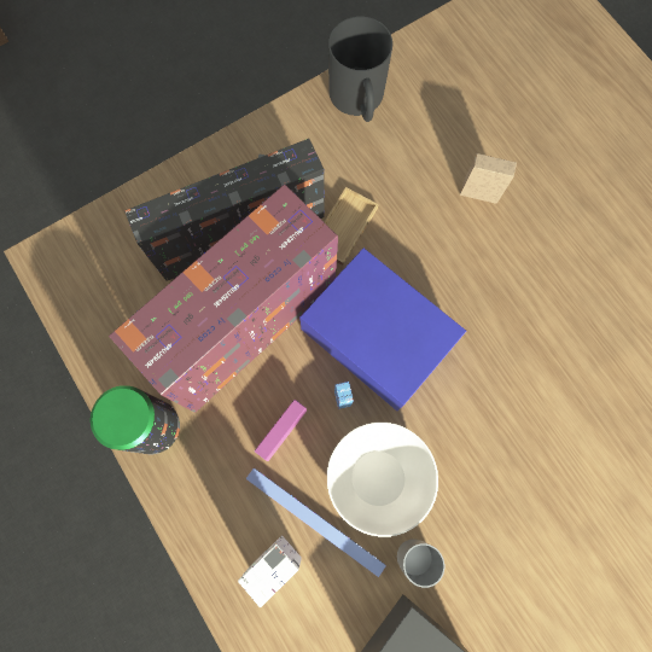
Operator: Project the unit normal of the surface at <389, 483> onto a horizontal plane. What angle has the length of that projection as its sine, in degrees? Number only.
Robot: 0
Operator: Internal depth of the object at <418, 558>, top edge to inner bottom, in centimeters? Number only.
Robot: 6.2
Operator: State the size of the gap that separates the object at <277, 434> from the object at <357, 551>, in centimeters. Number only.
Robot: 1.6
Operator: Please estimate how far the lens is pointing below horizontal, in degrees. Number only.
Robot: 76
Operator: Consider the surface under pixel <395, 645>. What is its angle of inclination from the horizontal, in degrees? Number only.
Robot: 1
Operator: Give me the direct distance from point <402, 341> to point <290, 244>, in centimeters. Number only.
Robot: 17.8
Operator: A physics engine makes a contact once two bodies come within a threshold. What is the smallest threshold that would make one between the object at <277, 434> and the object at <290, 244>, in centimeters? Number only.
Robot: 7.6
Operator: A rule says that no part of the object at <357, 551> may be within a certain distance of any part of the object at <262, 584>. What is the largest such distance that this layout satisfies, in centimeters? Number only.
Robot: 2.8
